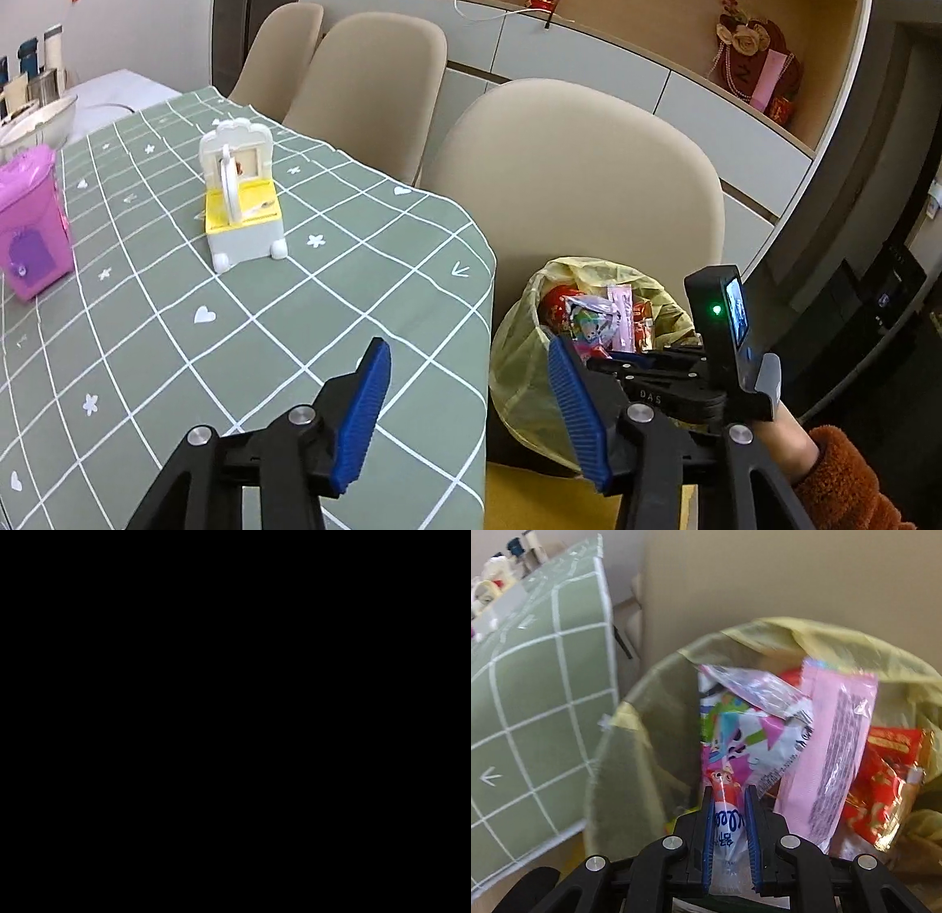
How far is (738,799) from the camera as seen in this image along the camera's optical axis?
10.3 cm

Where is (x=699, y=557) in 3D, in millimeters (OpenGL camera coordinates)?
(-9, 131, -171)

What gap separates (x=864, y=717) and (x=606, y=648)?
15.3cm

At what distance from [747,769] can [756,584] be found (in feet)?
0.440

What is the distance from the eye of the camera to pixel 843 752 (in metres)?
0.091

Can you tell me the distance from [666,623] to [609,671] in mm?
89

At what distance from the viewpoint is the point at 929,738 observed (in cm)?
8.8

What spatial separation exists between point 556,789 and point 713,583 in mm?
195

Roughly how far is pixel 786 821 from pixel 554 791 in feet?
0.512

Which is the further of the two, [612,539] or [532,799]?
[612,539]

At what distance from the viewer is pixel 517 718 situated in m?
0.122

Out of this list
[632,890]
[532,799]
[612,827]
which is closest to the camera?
[632,890]

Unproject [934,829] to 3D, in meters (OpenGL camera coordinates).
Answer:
(0.119, -0.056, -0.081)

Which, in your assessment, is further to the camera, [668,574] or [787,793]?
[668,574]

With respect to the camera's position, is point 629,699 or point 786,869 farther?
point 629,699

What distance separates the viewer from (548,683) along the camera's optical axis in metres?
0.132

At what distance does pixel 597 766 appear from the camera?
0.114m

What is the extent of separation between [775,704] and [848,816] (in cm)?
6.4

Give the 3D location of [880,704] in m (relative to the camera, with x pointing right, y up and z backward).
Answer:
(0.104, 0.012, -0.125)

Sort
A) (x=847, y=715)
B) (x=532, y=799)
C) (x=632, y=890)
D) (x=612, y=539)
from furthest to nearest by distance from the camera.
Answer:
(x=612, y=539) → (x=532, y=799) → (x=847, y=715) → (x=632, y=890)

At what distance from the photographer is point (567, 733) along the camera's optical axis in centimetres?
15.1

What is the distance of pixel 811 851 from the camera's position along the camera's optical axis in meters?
0.069

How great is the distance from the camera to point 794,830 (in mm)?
93
